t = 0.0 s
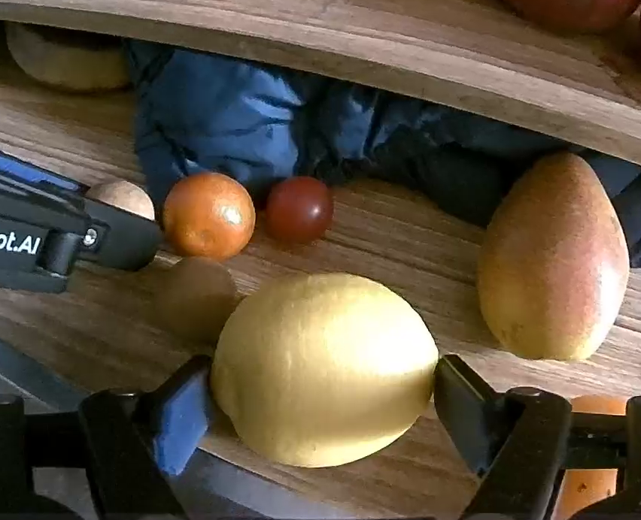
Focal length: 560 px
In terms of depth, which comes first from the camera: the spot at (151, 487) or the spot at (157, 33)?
spot at (151, 487)
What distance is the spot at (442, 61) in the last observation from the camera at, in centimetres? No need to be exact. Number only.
18
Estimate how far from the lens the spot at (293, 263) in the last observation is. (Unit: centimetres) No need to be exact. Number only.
22
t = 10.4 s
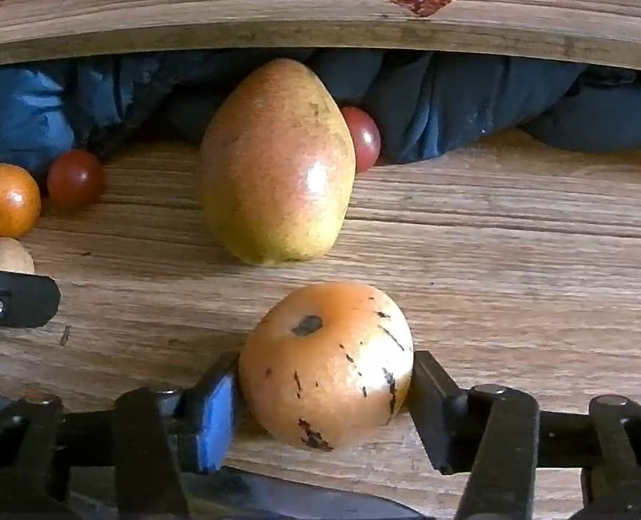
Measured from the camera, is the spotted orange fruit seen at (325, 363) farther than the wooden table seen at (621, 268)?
nope
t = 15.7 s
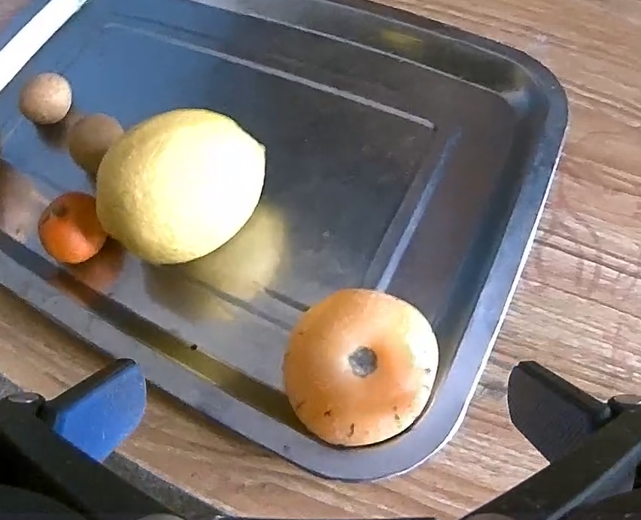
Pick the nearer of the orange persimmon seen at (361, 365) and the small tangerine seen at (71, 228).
orange persimmon
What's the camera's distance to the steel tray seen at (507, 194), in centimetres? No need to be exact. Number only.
22
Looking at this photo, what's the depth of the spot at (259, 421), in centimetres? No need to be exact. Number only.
18
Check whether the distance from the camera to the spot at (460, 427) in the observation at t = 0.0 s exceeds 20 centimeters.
nope
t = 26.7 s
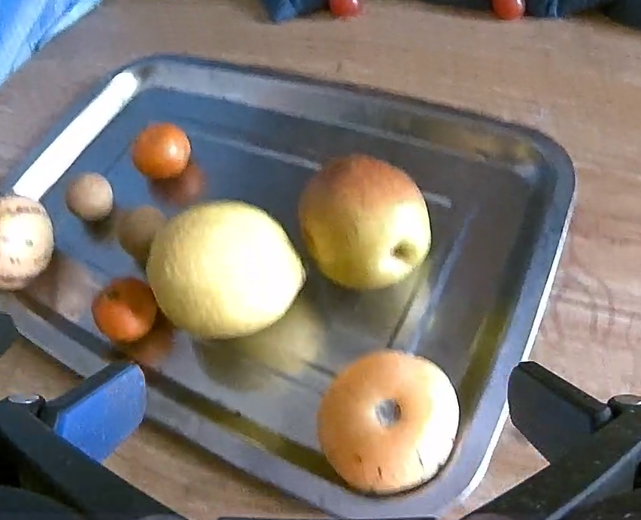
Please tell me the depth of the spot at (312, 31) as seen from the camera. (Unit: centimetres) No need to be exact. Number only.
38
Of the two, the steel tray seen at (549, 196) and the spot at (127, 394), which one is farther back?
steel tray seen at (549, 196)
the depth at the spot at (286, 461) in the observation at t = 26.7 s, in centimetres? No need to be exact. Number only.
20
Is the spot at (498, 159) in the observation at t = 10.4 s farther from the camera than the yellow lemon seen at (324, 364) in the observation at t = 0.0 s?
yep
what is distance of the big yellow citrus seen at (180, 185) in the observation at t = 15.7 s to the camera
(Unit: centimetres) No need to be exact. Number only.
19
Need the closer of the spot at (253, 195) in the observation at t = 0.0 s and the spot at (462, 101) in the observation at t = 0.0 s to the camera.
spot at (462, 101) in the observation at t = 0.0 s
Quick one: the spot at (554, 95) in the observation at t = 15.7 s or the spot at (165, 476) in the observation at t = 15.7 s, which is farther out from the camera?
spot at (554, 95) in the observation at t = 15.7 s
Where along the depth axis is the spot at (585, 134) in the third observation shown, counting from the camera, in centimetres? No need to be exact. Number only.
24
